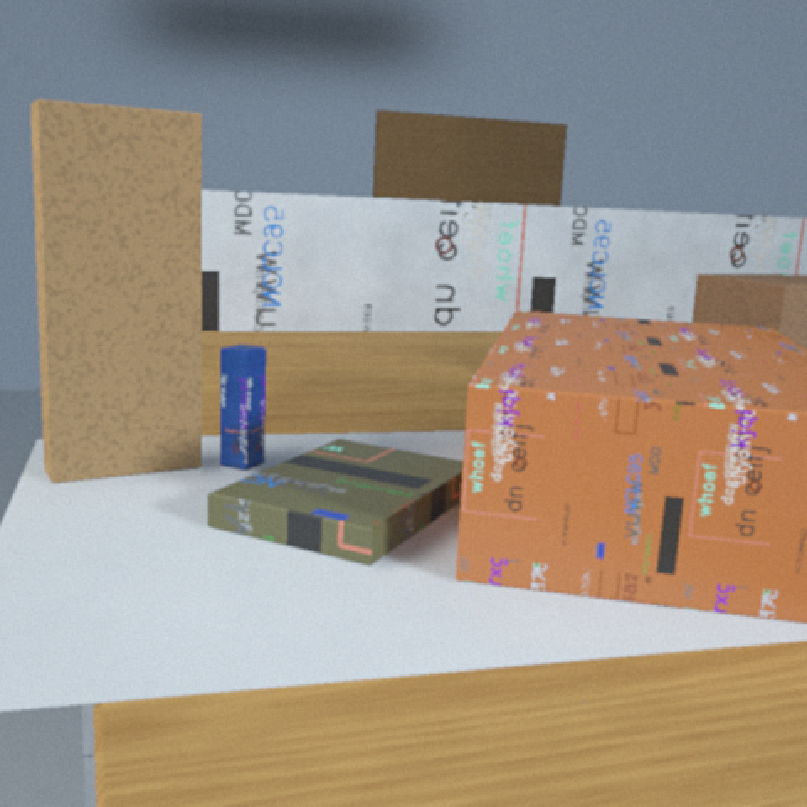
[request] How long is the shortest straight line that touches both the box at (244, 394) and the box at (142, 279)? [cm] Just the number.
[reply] 0.9
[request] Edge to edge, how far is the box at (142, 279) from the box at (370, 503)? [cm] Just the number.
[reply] 5.0
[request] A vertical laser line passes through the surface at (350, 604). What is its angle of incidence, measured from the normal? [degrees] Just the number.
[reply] 0
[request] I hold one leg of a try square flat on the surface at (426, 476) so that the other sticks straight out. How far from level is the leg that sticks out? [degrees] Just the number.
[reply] 90
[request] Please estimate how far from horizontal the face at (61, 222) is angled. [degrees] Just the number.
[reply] 90
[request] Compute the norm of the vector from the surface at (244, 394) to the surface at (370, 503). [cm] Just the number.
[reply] 10.2
